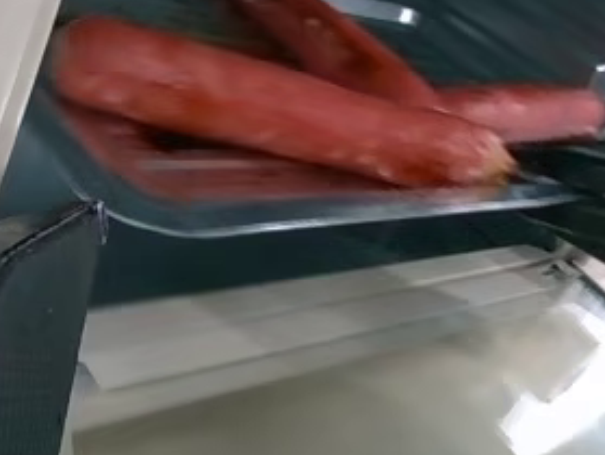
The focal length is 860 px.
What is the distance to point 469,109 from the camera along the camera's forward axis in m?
0.246

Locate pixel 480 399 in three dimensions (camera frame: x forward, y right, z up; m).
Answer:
(0.321, 0.066, -0.064)

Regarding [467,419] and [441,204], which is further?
[467,419]

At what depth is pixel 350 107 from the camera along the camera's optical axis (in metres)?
0.213

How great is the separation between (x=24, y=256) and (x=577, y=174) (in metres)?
0.201

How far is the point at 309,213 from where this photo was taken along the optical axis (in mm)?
182

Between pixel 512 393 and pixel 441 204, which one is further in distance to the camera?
pixel 512 393

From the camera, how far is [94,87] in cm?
18.7

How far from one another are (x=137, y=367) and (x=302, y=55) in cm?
11.4

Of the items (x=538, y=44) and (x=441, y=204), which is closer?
(x=441, y=204)

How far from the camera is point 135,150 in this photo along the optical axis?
0.588 ft

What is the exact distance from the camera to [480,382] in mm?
329

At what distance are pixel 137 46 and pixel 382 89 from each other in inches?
3.16

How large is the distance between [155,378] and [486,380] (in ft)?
0.504

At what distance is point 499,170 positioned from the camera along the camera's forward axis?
0.232 meters

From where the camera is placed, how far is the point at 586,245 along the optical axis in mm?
260

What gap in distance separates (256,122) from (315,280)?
0.323 feet

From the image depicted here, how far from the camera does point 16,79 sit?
13.4 cm

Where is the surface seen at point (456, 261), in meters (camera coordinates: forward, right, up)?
(0.351, 0.063, -0.014)

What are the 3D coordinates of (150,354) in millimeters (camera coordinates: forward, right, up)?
(231, -40, -34)
